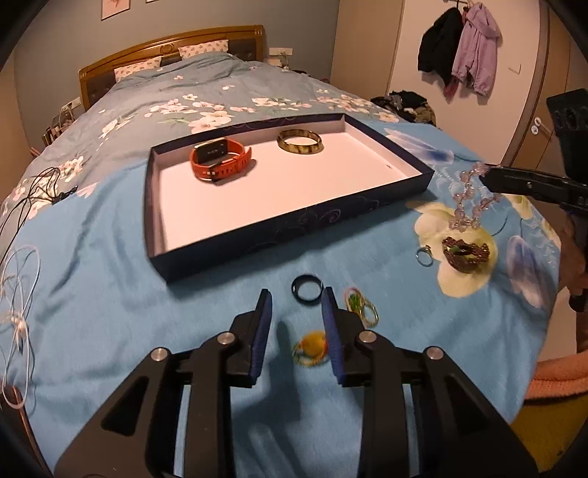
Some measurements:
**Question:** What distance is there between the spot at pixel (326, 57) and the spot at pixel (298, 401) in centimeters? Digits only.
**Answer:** 288.0

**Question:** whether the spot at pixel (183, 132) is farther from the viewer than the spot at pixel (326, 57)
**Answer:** No

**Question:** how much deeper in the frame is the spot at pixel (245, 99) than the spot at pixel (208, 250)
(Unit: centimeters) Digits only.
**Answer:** 62.0

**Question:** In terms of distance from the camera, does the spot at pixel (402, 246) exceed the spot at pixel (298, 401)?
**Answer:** Yes

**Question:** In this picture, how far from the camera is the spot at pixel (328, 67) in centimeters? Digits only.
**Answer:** 209.1

